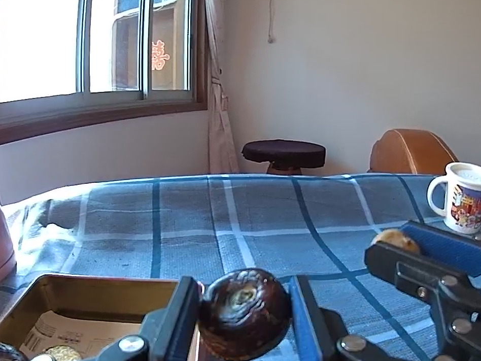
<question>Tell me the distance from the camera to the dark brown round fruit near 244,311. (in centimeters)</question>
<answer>11</answer>
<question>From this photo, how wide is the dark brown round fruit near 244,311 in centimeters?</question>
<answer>4</answer>
